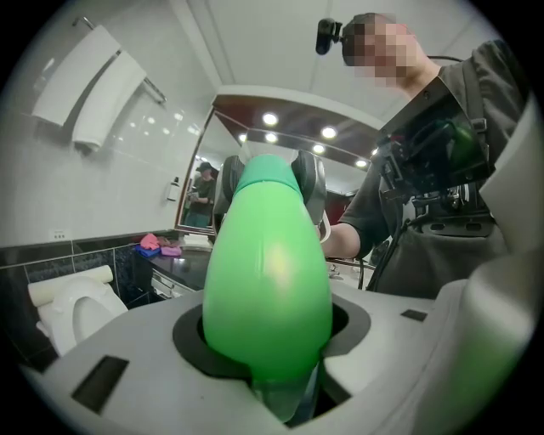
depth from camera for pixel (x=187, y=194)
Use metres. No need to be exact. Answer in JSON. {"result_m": 0.91}
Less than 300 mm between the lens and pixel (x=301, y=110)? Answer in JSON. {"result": false}
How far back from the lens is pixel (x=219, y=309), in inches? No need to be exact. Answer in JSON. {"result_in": 2}
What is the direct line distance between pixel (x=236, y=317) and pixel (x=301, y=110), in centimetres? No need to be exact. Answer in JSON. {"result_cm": 118}
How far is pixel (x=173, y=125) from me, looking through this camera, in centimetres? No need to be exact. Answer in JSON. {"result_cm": 59}
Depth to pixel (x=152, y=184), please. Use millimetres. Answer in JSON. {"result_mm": 595}
